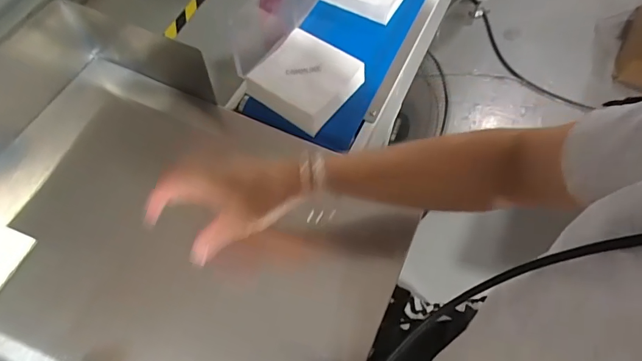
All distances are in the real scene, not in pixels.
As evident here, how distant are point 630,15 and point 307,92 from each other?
1961mm

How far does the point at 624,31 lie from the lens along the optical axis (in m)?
1.79

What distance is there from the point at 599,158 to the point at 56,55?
623 millimetres

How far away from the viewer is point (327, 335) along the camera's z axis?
862 mm

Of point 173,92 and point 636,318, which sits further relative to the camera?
point 173,92

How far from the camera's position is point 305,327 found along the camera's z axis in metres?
0.85

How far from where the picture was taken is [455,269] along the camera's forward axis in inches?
52.14

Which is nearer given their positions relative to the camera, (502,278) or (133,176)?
(502,278)

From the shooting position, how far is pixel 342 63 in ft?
1.89

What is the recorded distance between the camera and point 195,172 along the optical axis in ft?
1.17

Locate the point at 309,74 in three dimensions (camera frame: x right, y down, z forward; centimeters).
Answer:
(-1.6, -14.3, 55.8)

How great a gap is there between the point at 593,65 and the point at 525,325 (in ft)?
6.08

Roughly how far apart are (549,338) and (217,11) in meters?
1.60

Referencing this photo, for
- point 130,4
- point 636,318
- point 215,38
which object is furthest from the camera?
point 130,4

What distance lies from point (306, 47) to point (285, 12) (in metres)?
0.07

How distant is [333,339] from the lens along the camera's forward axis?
86.3 centimetres

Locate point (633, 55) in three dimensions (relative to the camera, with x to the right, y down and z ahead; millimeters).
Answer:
(1234, -494, 1630)

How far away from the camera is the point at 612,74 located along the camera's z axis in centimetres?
168.4

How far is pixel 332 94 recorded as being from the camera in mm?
550

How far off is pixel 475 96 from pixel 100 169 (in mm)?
1413

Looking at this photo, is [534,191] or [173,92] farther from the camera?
[173,92]

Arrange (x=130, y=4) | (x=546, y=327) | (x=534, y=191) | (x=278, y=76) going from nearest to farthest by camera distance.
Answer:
(x=546, y=327), (x=534, y=191), (x=278, y=76), (x=130, y=4)

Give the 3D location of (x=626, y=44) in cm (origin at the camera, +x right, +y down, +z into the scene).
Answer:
(122.7, -54.7, 165.9)
